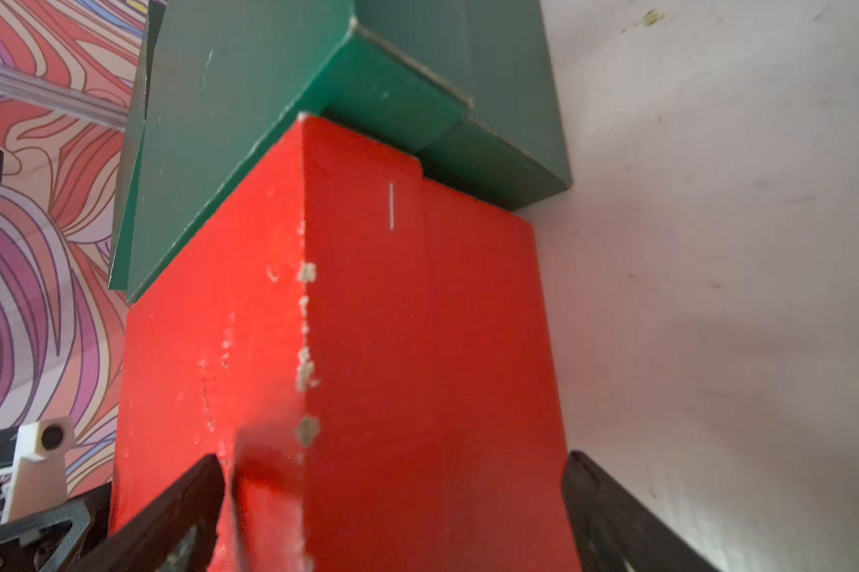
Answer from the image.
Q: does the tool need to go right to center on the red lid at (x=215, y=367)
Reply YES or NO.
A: NO
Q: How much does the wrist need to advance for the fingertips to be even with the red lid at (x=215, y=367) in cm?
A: 2.9
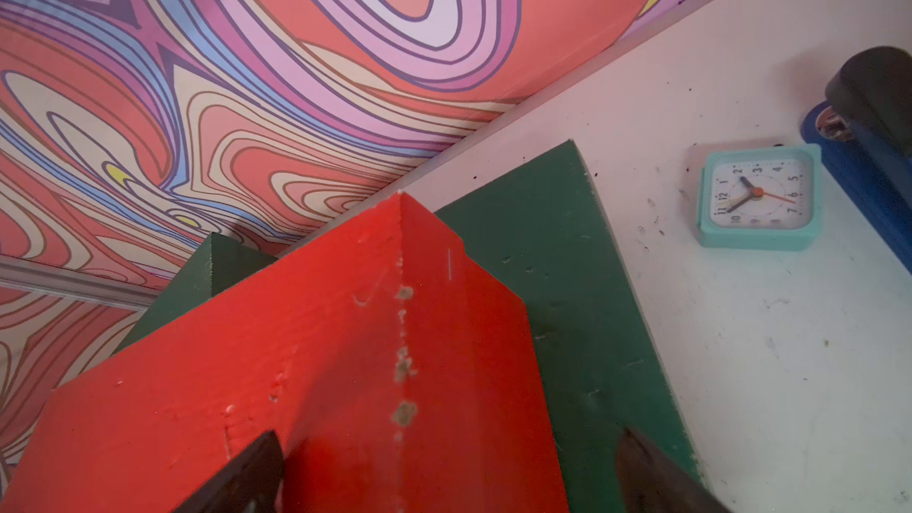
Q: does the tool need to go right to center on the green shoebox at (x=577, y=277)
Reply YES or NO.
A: YES
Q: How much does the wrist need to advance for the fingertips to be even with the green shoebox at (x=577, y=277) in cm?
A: 9.7
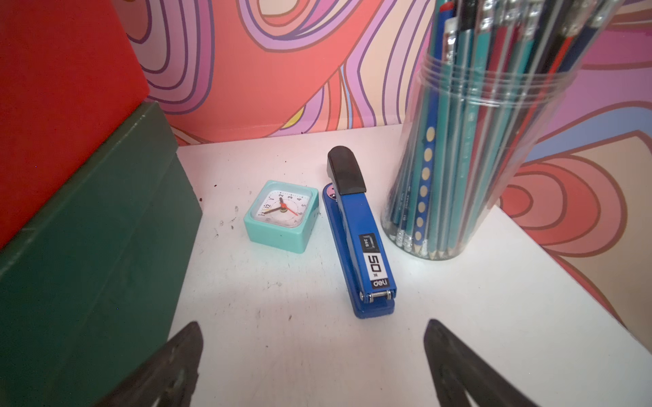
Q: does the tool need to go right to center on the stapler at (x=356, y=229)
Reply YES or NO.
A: YES
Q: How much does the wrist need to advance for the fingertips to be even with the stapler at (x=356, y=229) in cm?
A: 9.7
